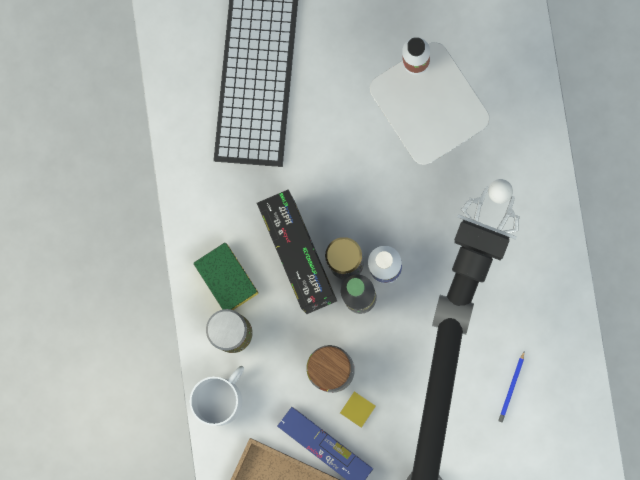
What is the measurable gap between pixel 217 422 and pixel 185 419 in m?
0.907

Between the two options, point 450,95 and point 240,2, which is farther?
point 240,2

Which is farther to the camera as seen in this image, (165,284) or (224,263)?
(165,284)

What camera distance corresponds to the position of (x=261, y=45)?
3134 mm

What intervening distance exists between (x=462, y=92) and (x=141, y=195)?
1.323m

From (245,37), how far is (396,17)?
0.943 feet

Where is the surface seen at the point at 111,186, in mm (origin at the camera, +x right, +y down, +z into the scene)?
(-506, -130, 4038)

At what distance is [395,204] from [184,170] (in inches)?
15.83

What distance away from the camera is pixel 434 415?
9.083ft

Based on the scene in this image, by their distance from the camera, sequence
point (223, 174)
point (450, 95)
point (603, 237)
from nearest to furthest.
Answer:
point (450, 95), point (223, 174), point (603, 237)

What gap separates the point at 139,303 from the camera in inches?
157.52

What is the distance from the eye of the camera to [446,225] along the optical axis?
3090mm

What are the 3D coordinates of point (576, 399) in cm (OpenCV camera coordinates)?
(46.8, 29.1, 303.9)

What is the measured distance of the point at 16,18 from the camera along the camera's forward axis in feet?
13.457

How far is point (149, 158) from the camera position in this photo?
4.041m

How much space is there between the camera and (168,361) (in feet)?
13.060

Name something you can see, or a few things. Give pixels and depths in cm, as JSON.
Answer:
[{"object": "tile", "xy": [357, 409], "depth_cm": 305.4}, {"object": "bottle", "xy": [385, 264], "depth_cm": 295.1}]

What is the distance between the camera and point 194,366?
10.132 ft
